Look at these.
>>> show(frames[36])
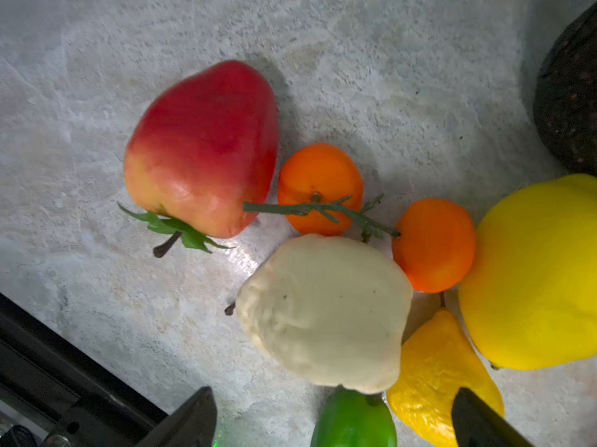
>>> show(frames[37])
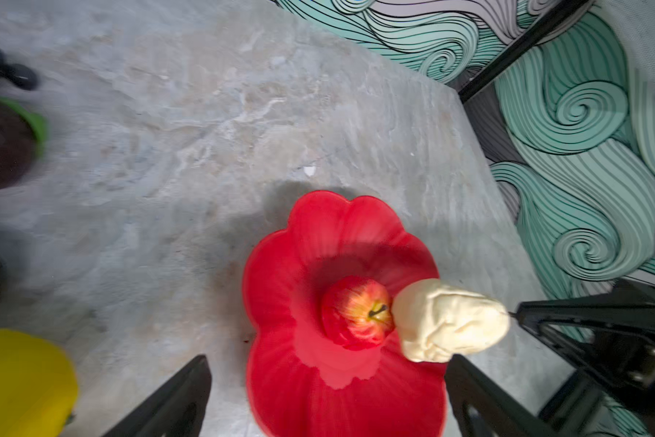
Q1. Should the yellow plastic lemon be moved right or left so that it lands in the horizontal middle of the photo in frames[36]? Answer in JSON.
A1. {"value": "left"}

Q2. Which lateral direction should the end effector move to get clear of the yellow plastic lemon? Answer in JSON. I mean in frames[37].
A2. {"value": "right"}

